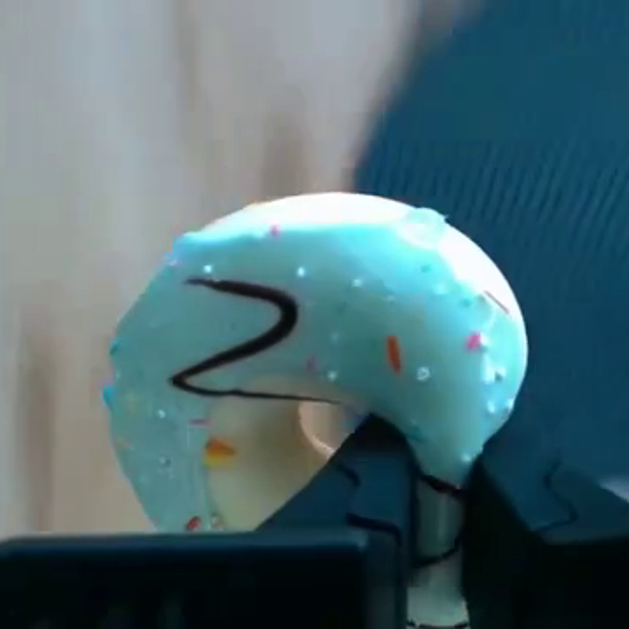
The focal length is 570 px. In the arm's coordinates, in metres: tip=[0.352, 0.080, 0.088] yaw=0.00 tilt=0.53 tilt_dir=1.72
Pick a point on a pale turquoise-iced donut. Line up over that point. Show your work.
Pale turquoise-iced donut: pixel (317, 357)
Spot straight below the gripper: (431, 412)
Offset right in the image: about -0.017 m
Offset up in the image: about 0.008 m
Image right, in the arm's axes = (cos(yaw), sin(yaw)) = (cos(0.00), sin(0.00)) = (1.000, 0.000)
Image up, in the arm's axes = (-sin(yaw), cos(yaw)) = (0.000, 1.000)
Move = offset right * image right + offset up * image up = -0.017 * (1.000, 0.000) + 0.008 * (0.000, 1.000) = (-0.017, 0.008) m
New position = tip + move = (0.352, 0.080) + (-0.017, 0.008) = (0.335, 0.088) m
Distance to move = sqrt((-0.017)^2 + 0.008^2) = 0.019 m
Already lined up (within 0.02 m)? 0.019 < 0.02, so yes
